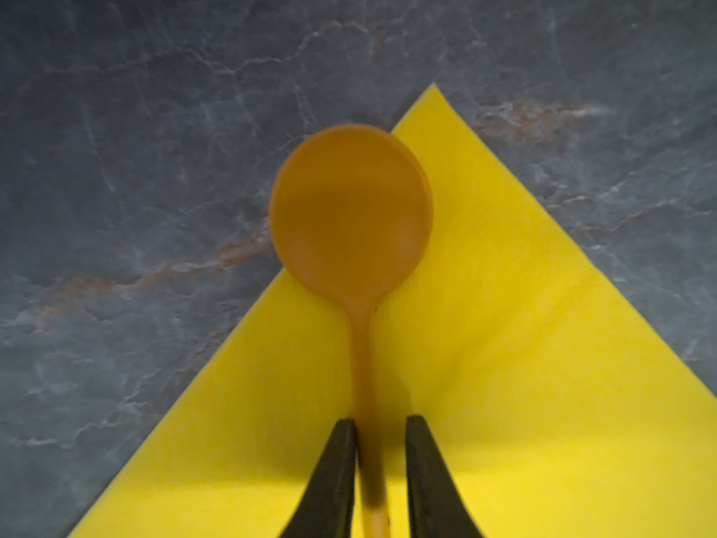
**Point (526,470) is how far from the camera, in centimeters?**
Depth: 10.3 cm.

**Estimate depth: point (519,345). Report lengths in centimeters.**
Roughly 9.5 cm from the viewpoint.

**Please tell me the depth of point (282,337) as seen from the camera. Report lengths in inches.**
It's roughly 3.7 in from the lens.

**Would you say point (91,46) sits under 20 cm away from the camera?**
Yes

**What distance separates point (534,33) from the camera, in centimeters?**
Close to 8.1 cm.

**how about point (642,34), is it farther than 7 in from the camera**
No

